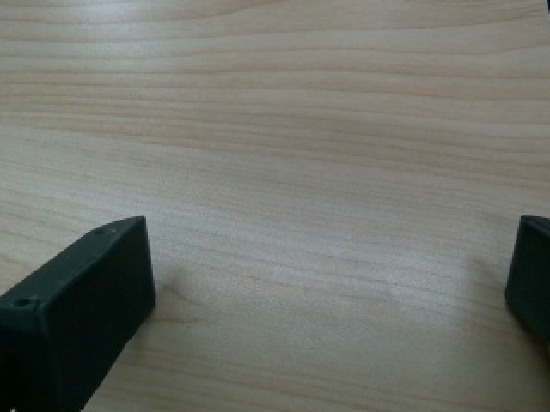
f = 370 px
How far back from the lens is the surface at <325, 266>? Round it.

~4in

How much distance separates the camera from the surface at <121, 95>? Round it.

~5in

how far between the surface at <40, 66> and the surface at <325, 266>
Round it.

~5in

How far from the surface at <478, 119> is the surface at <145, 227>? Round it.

~4in

